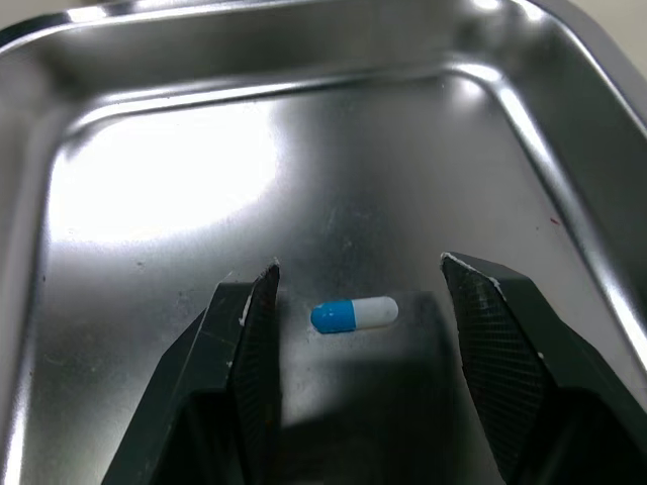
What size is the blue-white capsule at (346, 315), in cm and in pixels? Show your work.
Physical span ≈ 2.3 cm
Edges: (311, 319), (397, 310)
Apparent span = √((397 - 311)² + (319 - 310)²) = 86 px
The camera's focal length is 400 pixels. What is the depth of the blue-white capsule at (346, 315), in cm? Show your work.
Depth = focal length × physical span / apparent span = 400 × 2.3 / 86 = 10.7 cm
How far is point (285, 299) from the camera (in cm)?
10.5
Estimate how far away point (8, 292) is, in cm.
10.0
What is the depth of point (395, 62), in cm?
14.6
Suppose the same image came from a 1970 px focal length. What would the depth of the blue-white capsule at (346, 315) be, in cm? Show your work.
Depth = focal length × physical span / apparent span = 1970 × 2.3 / 86 = 52.7 cm
